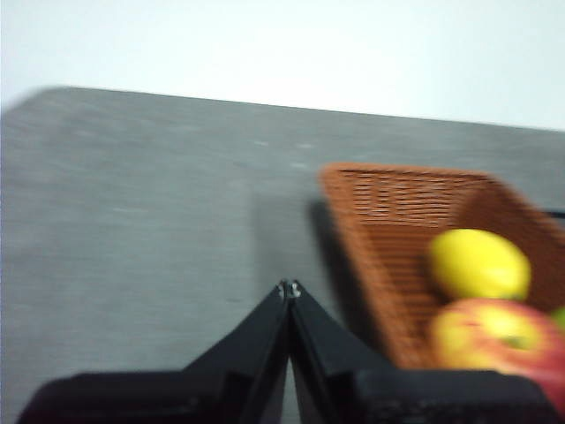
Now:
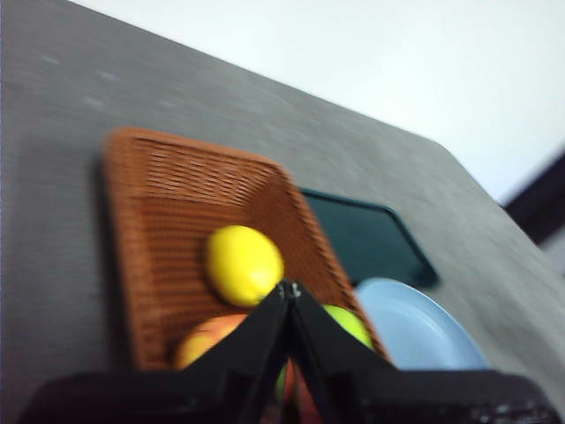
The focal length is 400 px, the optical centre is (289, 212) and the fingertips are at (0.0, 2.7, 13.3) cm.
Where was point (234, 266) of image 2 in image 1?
[467, 266]
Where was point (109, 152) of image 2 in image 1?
[320, 186]
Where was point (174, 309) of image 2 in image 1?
[413, 318]
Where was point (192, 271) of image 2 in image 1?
[418, 284]
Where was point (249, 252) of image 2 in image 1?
[482, 250]
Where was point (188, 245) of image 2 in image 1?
[408, 262]
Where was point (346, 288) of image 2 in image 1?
out of view
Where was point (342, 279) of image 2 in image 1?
out of view
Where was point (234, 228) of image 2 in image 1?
[458, 231]
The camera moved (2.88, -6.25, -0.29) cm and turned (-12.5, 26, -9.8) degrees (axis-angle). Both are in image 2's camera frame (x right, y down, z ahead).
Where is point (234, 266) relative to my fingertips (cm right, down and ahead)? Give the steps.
Match in image 1: (467, 266)
Lens distortion: small
With the camera's turn undone = (467, 266) rotated by (12.5, -26, 9.8) degrees = (271, 188)
Parallax in y = 188 - 266 = -78 px
Pixels from centre = 188 - 212 = -24 px
Depth = (focal length * move down - pixels from centre * move ahead) / parallax = (400 * (-6.25) - (-24) * (-0.29)) / (-78) = (-2500 - 6.96) / (-78) = -2506.96 / (-78) = 32.1 cm
Right of the camera = (x - centre x) * depth / focal length = (234 - 289) * 32.1 / 400 = -4.4 cm
Down from the camera = (y - centre y) * depth / focal length = (266 - 212) * 32.1 / 400 = 4.3 cm
Offset = (right, down, depth) - fingertips = (-4.4, 4.3, 32.1) - (0.0, 2.7, 13.3) = (-4.4, 1.6, 18.8) cm
Would closing now pinch that exact spot? no
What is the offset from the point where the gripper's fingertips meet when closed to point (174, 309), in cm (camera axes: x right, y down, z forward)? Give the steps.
Match in image 1: (413, 318)
Lens distortion: small
With the camera's turn undone = (413, 318) rotated by (12.5, -26, 9.8) degrees = (215, 229)
Parallax in y = 229 - 309 = -80 px
Pixels from centre = 229 - 212 = 17 px
Depth = (focal length * move down - pixels from centre * move ahead) / parallax = (400 * (-6.25) - 17 * (-0.29)) / (-80) = (-2500 - (-4.93)) / (-80) = -2495.07 / (-80) = 31.2 cm
Right of the camera = (x - centre x) * depth / focal length = (174 - 289) * 31.2 / 400 = -9.0 cm
Down from the camera = (y - centre y) * depth / focal length = (309 - 212) * 31.2 / 400 = 7.6 cm
Offset = (right, down, depth) - fingertips = (-9.0, 7.6, 31.2) - (0.0, 2.7, 13.3) = (-9.0, 4.9, 17.9) cm
Would closing now pinch that exact spot? no
